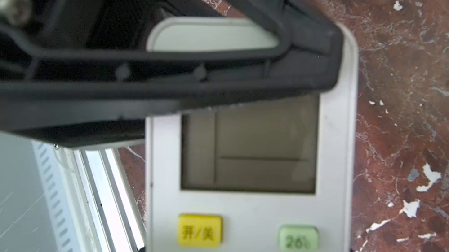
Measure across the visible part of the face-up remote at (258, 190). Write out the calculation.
Physical size ≈ 5.3 cm
Edge pixels: (147, 190), (351, 190)
Size in the image = 351 - 147 = 204 px
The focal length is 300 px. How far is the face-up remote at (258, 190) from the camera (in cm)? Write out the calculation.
Depth = focal length · physical size / size in the image = 300 · 5.3 / 204 = 7.8 cm
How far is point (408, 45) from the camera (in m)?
0.206
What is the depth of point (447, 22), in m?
0.197
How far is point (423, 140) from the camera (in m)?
0.196
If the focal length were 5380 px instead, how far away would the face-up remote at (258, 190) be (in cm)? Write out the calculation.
Depth = focal length · physical size / size in the image = 5380 · 5.3 / 204 = 139.8 cm
